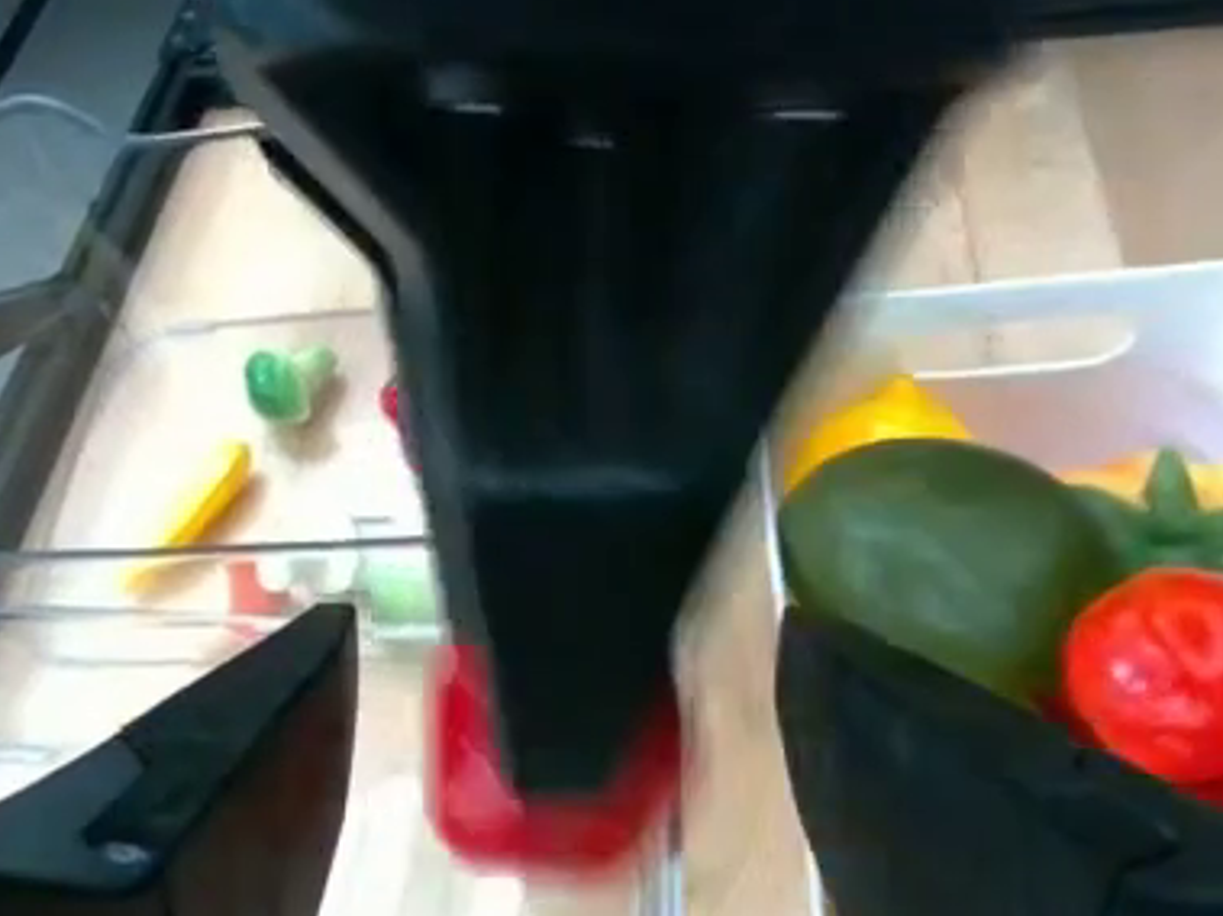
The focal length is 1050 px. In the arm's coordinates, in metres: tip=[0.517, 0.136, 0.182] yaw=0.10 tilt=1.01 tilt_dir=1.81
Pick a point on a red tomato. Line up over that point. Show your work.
Red tomato: at (1189, 675)
Spot straight below the gripper: (580, 645)
Offset right in the picture ≈ 0.087 m
Offset up in the picture ≈ 0.020 m, ignoring height (the point only appears below the landing spot because of the viewpoint)
Picture right, in the arm's axes = (cos(yaw), sin(yaw)) = (cos(0.10), sin(0.10)) = (0.995, 0.100)
Picture up, in the arm's axes = (-sin(yaw), cos(yaw)) = (-0.100, 0.995)
Move = offset right * picture right + offset up * picture up = 0.087 * (0.995, 0.100) + 0.020 * (-0.100, 0.995) = (0.085, 0.029) m
Goal = tip + move = (0.517, 0.136) + (0.085, 0.029) = (0.602, 0.165) m
Length of the move = sqrt(0.085^2 + 0.029^2) = 0.090 m
Already lined up (within 0.02 m)? 0.090 >= 0.02, so no
